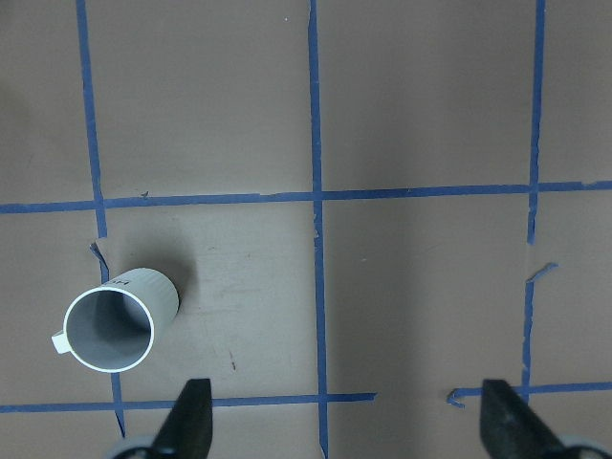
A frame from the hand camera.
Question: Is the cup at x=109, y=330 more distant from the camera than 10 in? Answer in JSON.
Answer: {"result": true}

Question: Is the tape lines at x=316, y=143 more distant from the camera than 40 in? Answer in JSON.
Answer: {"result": false}

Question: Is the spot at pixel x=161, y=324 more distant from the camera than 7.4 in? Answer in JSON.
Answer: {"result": true}

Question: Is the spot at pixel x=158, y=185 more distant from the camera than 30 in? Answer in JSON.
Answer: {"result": false}

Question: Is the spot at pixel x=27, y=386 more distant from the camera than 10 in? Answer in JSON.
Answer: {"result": true}

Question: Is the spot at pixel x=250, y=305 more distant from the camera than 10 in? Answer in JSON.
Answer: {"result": true}

